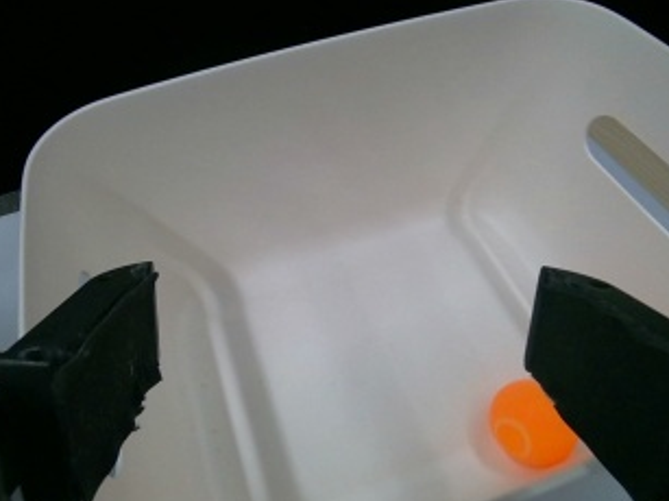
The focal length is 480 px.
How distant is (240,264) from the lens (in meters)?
0.297

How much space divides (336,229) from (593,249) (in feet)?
0.475

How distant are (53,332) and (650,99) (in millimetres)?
246

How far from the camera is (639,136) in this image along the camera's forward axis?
0.738 ft

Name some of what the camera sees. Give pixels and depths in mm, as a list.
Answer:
- bin (325, 133): 247 mm
- orange ball (532, 423): 238 mm

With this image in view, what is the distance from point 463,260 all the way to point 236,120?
17.6cm

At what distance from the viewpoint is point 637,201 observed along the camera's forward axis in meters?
0.237

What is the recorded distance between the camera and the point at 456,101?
0.865ft

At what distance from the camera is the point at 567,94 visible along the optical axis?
0.251 m

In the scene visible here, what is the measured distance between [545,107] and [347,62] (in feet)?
0.382

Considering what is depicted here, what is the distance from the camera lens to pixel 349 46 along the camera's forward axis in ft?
0.700

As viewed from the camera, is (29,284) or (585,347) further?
(29,284)

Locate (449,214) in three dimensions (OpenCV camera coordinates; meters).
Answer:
(0.078, -0.024, 0.330)

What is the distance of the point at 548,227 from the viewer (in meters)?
0.288

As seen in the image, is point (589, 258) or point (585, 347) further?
point (589, 258)

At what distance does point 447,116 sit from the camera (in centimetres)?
27.0

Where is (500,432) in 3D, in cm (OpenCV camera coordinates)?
(8.4, 9.3, 24.7)

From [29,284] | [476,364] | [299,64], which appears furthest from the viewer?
[476,364]
